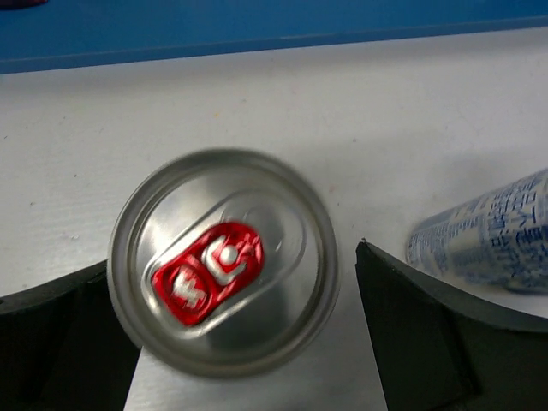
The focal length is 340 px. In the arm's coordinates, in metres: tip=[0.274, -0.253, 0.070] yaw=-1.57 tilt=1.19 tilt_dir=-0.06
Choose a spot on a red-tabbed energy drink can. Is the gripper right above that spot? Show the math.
Red-tabbed energy drink can: pixel (223, 261)
Spot straight below the gripper: (259, 247)
Offset right in the picture ≈ -0.015 m
Offset up in the picture ≈ -0.017 m
Picture right, in the arm's axes = (cos(yaw), sin(yaw)) = (cos(-1.57), sin(-1.57)) = (0.001, -1.000)
Picture up, in the arm's axes = (-sin(yaw), cos(yaw)) = (1.000, 0.001)
Move = offset right * picture right + offset up * picture up = -0.015 * (0.001, -1.000) + (-0.017) * (1.000, 0.001) = (-0.017, 0.015) m
Target = tip + move = (0.274, -0.253) + (-0.017, 0.015) = (0.257, -0.238) m
Distance to move = sqrt((-0.017)^2 + 0.015^2) = 0.023 m
Lined up (within 0.02 m)? 0.023 >= 0.02, so no
